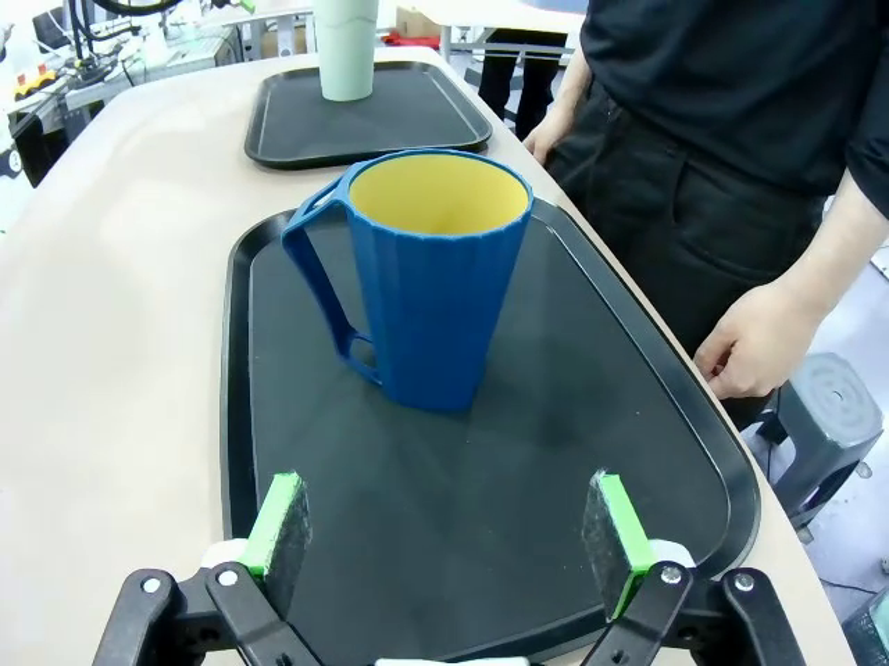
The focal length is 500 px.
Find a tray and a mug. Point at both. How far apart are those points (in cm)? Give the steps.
Tray: pixel (446, 554), depth ≈ 21.6 cm
Mug: pixel (436, 215), depth ≈ 23.6 cm
Difference across the image ≈ 15.8 cm
Depth difference = 23.6 − 21.6 = 2.0 cm
Straight-line distance = √(difference across the image² + depth difference²) = √(15.8² + 2.0²) = 15.9 cm
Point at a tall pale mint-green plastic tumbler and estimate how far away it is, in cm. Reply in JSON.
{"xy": [343, 21], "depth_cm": 50.6}
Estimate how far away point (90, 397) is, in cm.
26.4
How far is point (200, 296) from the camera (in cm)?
33.2
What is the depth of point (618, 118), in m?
0.429
